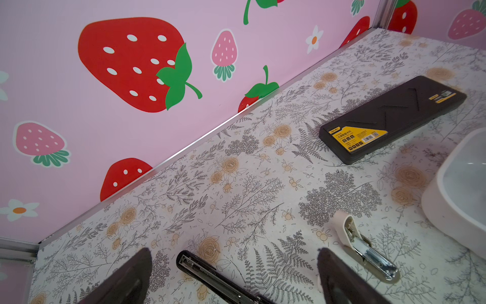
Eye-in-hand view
Q: For the next grasp on the yellow paper label seen at (353, 137), shift left or shift right?
A: right
Q: How far to go forward till I'm level with the yellow paper label seen at (353, 137) (mm)? A rough figure will do. Leave out the unit.
A: 243
